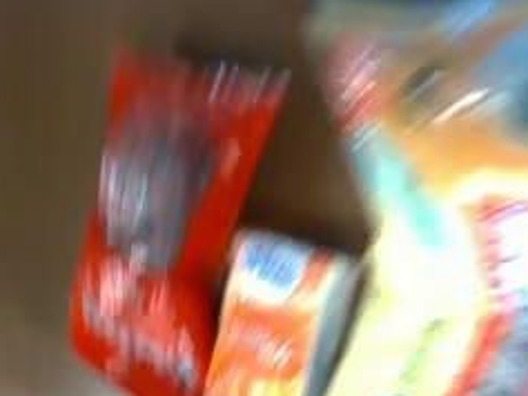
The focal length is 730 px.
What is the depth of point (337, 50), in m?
0.240
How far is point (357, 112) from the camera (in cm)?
24.4
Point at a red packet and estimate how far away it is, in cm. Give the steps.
Location: (190, 112)
Opposite edges: (116, 384), (202, 66)
Size in the image = √((202 − 116)² + (384 − 66)²) = 329 px
Actual size ≈ 16.0 cm
Depth = focal length × actual size ÷ size in the image = 730 × 16.0 ÷ 329 = 35.5 cm
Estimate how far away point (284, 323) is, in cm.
29.5
